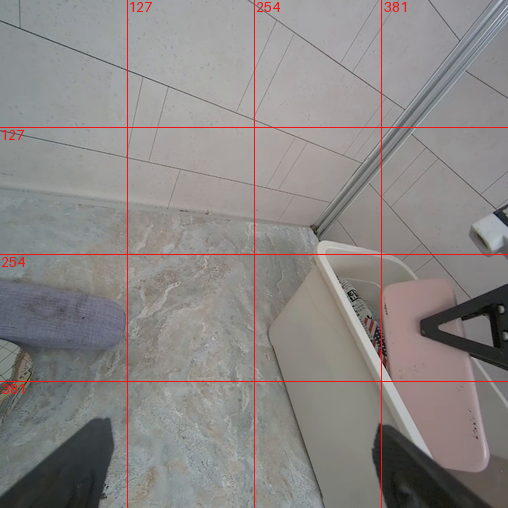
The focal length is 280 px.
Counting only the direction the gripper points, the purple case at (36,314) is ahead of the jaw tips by 18.1cm.
